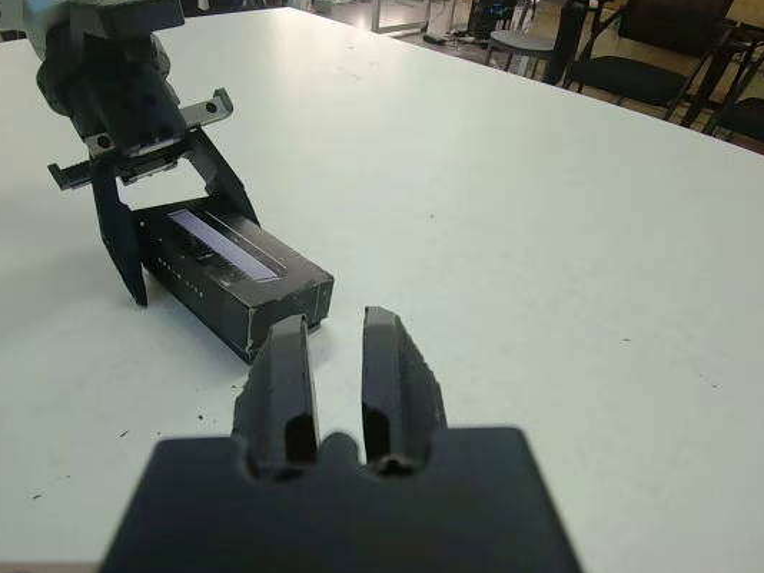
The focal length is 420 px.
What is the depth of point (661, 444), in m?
0.187
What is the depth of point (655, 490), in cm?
17.2
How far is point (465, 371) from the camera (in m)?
0.212
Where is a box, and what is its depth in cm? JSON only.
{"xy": [229, 271], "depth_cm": 21.2}
